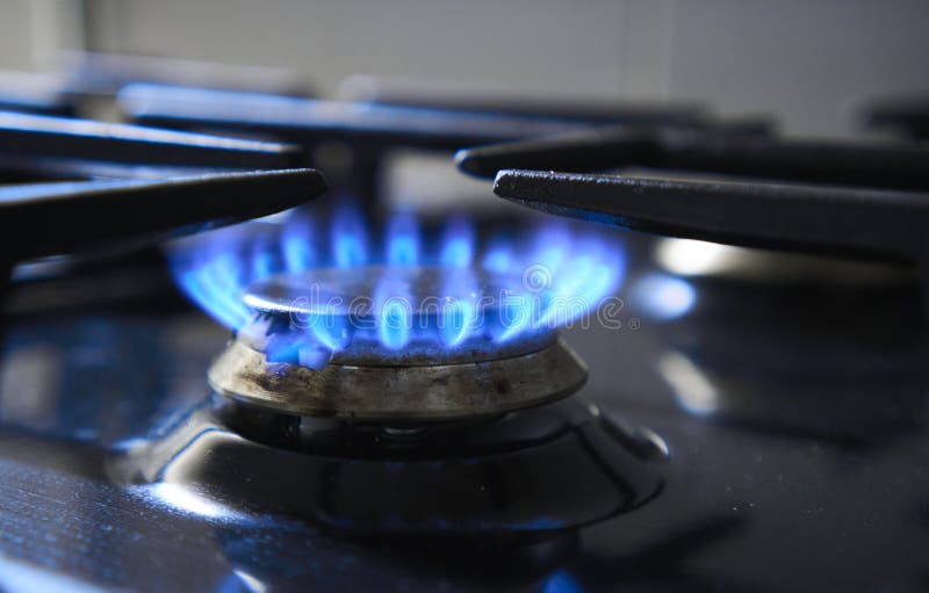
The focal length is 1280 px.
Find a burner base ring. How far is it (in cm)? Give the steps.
Position in the image: (400, 384)
Endpoints: (211, 384), (584, 381)
Size in the image = sqrt((584 - 211)**2 + (384 - 381)**2) = 373 px
True size ~ 7.0 cm
Distance = focal length * true size / size in the image = 1280 * 7.0 / 373 = 24.0 cm
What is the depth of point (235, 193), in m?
0.234
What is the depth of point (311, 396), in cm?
24.0
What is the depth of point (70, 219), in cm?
20.1
